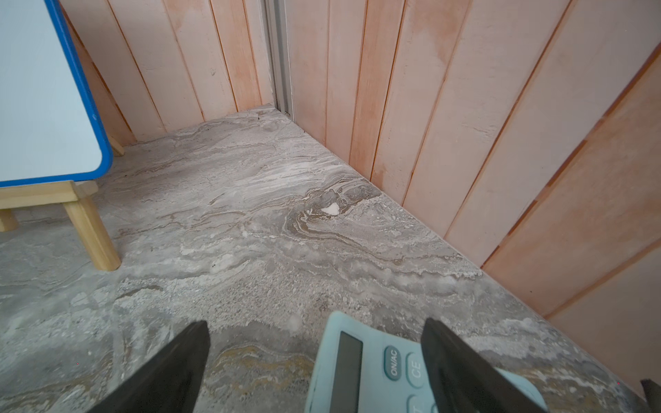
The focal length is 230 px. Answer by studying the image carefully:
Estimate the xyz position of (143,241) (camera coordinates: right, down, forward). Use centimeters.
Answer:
(-19.3, 3.9, 25.5)

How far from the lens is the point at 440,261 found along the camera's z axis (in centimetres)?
23.2

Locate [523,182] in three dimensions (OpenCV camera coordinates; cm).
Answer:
(17.1, -1.7, 19.1)

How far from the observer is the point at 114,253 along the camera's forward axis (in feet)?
0.754

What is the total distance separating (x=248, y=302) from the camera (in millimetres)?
206

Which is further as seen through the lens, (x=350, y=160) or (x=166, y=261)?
(x=350, y=160)

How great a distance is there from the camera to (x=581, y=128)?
0.154m

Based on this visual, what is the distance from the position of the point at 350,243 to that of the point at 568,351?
7.25 inches

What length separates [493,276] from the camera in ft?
0.772

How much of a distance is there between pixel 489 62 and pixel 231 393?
0.305 meters

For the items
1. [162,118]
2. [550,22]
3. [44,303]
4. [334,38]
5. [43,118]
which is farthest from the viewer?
[162,118]

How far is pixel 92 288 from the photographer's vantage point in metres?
0.219

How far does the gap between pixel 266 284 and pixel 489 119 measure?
0.789 feet

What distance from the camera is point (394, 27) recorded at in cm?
24.5

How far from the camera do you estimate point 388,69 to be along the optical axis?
268mm

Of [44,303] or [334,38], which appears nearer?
[44,303]

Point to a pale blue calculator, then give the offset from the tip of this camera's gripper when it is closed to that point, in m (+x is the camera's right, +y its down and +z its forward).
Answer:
[357, 372], offset (0.023, 0.043, 0.042)

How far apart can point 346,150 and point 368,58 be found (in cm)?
13.0
